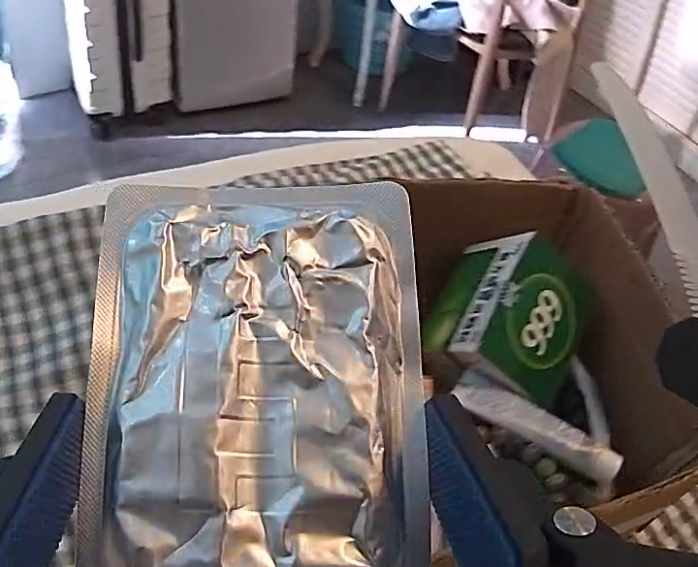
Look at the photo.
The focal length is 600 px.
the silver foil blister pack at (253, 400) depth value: 11.0 centimetres
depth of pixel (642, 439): 36.4 centimetres
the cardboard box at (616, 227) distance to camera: 39.1 centimetres
